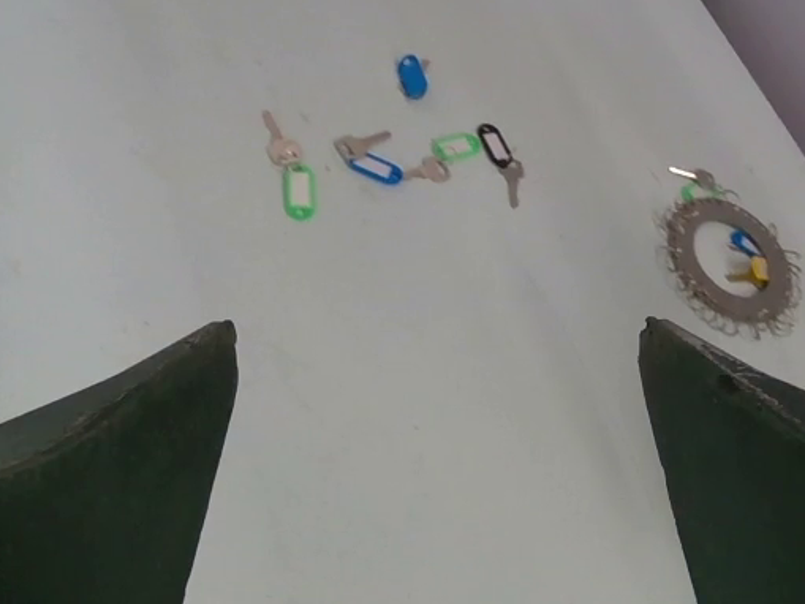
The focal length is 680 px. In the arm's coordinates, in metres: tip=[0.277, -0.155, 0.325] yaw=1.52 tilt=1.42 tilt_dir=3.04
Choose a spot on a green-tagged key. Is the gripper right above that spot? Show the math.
Green-tagged key: pixel (299, 177)
Going straight down, the gripper lands at: (258, 541)
Offset right in the picture ~ -0.005 m (measured in the arm's xy plane; from this camera angle, the point appears right of the landing spot)
Offset up in the picture ~ 0.264 m
Picture right, in the arm's axes = (cos(yaw), sin(yaw)) = (cos(1.52), sin(1.52)) = (0.051, 0.999)
Picture up, in the arm's axes = (-sin(yaw), cos(yaw)) = (-0.999, 0.051)
Move = offset right * picture right + offset up * picture up = -0.005 * (0.051, 0.999) + 0.264 * (-0.999, 0.051) = (-0.264, 0.008) m
New position = tip + move = (0.277, -0.155) + (-0.264, 0.008) = (0.013, -0.147) m
Distance to move = sqrt((-0.264)**2 + 0.008**2) = 0.264 m
Lined up (within 0.02 m)? 0.264 >= 0.02, so no
